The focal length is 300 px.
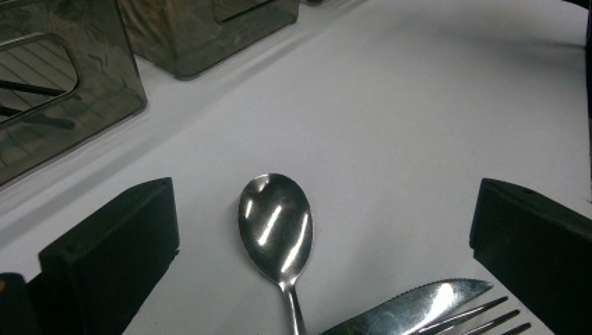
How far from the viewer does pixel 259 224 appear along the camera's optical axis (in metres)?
0.14

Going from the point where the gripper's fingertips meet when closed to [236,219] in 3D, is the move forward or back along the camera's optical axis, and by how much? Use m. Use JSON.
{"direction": "forward", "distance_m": 0.038}

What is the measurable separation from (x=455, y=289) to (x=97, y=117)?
0.678 feet

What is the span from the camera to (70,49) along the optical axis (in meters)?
0.14

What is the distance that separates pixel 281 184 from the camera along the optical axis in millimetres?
153

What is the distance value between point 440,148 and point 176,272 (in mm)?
175

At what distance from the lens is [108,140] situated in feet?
0.58

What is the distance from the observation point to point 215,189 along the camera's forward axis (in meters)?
0.16

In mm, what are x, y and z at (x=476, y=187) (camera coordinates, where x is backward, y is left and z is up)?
(-183, -110, -12)

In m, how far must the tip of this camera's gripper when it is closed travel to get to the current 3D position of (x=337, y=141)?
0.09

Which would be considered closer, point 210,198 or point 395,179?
point 210,198

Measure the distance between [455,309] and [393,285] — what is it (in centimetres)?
2.7

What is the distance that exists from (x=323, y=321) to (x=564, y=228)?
92 millimetres

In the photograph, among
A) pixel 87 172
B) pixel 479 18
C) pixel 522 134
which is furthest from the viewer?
pixel 479 18

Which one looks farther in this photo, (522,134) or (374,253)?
(522,134)

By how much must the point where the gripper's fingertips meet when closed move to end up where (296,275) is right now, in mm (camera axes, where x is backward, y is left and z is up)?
(-20, 9, -40)

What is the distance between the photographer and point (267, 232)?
0.454 feet

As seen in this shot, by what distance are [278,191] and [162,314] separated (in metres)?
0.07

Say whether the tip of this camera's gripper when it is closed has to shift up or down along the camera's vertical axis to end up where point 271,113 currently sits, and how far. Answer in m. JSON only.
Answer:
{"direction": "up", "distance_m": 0.044}

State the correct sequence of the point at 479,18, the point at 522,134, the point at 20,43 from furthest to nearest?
the point at 479,18
the point at 522,134
the point at 20,43

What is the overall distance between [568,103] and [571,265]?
0.28 meters

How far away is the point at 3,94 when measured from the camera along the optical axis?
18.5 centimetres

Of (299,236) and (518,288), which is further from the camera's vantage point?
(299,236)

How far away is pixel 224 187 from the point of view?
163mm

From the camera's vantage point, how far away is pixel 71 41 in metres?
0.14

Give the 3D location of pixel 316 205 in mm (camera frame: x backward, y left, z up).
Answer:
(-162, -11, -20)

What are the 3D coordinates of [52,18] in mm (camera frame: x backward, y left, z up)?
(-130, 106, 65)
